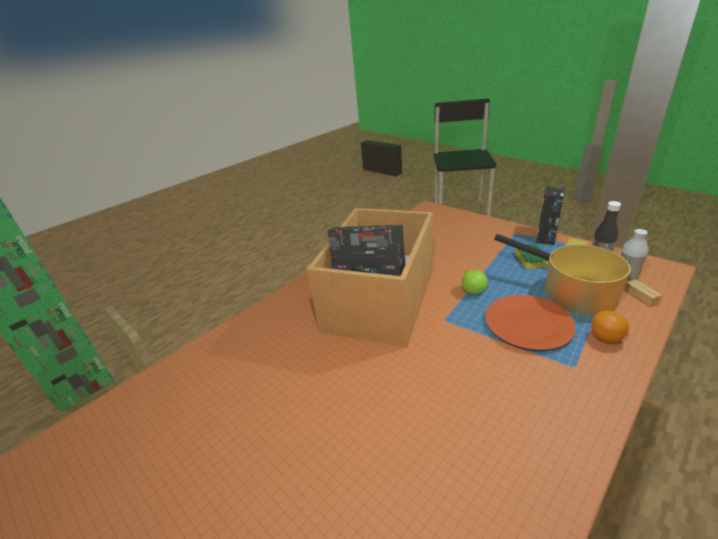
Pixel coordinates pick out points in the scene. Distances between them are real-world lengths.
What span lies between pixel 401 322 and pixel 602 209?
6.366 ft

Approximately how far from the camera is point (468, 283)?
1.19m

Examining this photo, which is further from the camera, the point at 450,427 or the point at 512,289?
the point at 512,289

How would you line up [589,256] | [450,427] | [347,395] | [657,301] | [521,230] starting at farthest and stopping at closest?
[521,230]
[589,256]
[657,301]
[347,395]
[450,427]

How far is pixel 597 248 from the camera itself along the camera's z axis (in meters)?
1.18

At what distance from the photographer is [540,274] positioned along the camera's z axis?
128.0 centimetres

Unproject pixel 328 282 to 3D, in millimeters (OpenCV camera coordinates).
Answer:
(-78, 34, 1025)

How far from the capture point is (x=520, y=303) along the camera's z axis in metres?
1.16

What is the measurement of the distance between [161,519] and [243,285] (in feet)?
6.77

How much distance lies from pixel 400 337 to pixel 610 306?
0.59 meters

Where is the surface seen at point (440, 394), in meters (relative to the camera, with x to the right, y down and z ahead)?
(0.189, 0.292, 0.921)

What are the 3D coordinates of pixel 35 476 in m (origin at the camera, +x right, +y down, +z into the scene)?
(-0.690, 0.441, 0.844)

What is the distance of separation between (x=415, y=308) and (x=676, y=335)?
1676 mm

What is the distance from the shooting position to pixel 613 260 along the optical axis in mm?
1148

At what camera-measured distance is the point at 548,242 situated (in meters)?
1.42

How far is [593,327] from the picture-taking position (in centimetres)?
100.2

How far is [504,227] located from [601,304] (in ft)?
1.85

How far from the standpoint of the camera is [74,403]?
195.9 centimetres

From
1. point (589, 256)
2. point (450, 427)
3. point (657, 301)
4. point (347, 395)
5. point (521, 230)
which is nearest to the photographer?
point (450, 427)

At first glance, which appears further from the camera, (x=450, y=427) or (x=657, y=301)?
(x=657, y=301)

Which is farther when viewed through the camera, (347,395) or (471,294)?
(471,294)

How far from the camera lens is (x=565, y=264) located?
1229mm

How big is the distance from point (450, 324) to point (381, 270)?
0.26 meters
